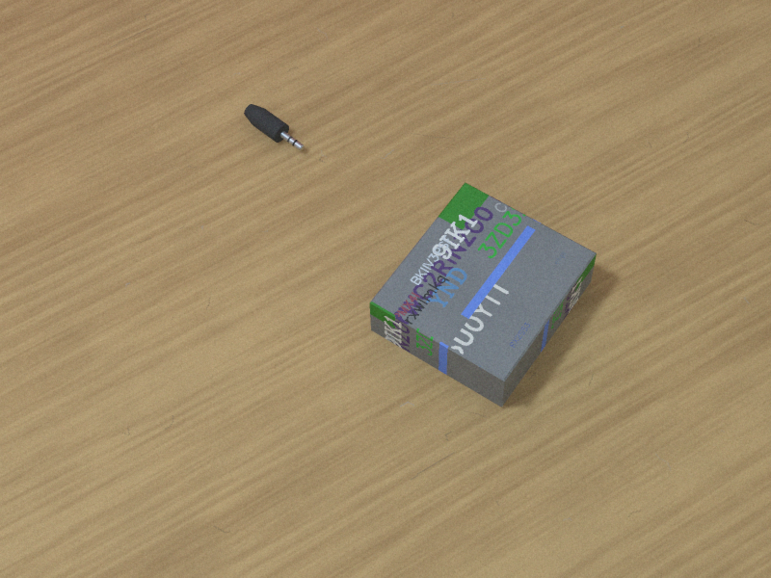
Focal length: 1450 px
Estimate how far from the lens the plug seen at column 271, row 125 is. It's 71.6 cm away.
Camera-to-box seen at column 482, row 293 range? Maybe 64.5 cm.
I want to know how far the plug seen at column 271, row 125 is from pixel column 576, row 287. It comes to 17.4 cm.
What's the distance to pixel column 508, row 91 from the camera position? About 73.6 cm from the camera.
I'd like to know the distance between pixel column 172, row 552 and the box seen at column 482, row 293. approx 17.5 cm
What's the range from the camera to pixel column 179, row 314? Estimated at 67.3 cm.
